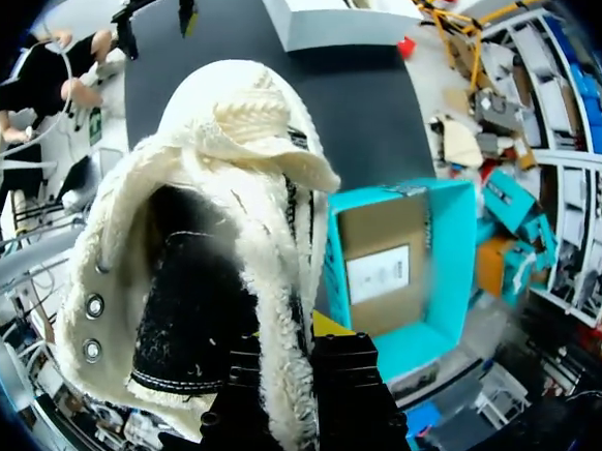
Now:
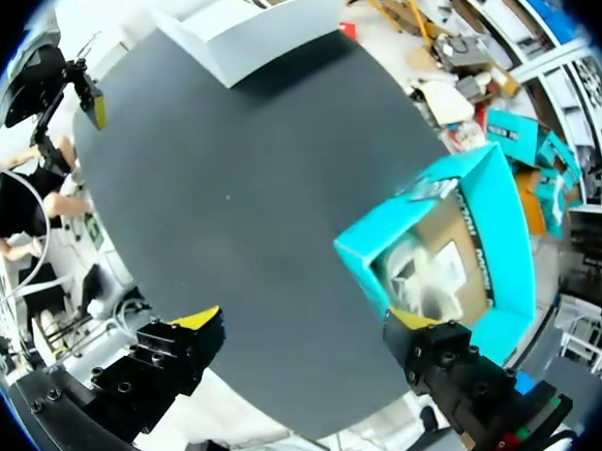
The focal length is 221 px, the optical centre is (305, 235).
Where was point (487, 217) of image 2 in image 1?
[444, 238]
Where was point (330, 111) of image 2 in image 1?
[355, 104]
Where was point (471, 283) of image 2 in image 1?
[411, 289]
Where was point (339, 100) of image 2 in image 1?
[366, 100]
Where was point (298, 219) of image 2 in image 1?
hidden
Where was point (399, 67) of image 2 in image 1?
[433, 97]
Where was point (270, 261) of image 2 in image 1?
hidden
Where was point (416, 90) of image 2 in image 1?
[439, 122]
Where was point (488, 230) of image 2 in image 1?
[441, 253]
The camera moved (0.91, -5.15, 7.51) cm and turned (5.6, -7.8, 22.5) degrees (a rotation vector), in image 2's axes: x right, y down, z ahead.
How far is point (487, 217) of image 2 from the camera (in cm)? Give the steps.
In image 1: (444, 238)
Lens distortion: too large to triangulate
Depth ≈ 30.8 cm
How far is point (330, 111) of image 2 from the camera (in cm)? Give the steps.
In image 1: (355, 104)
Lens distortion: too large to triangulate
Depth ≈ 34.1 cm
